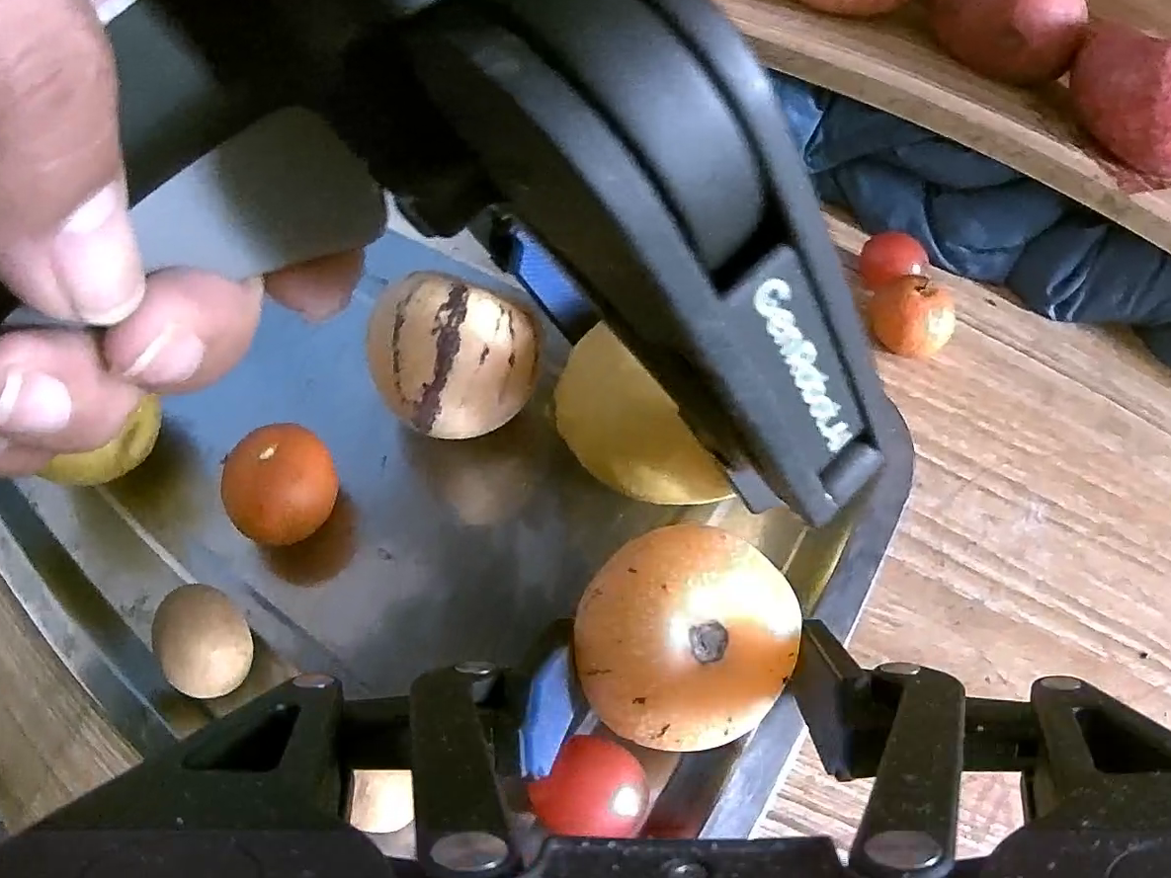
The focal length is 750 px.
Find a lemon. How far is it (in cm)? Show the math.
Position in the image: (621, 424)
Edges: (567, 362), (688, 503)
Span in the image = sqrt((688 - 567)^2 + (503 - 362)^2) = 186 px
Real span: about 4.6 cm
Distance = focal length * real span / span in the image = 750 * 4.6 / 186 = 18.5 cm
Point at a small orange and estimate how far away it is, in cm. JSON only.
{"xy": [281, 481], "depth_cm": 16.8}
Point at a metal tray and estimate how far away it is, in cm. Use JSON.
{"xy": [451, 553], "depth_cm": 19.1}
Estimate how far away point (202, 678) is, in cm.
14.2
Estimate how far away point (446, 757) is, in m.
0.071
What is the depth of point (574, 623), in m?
0.139
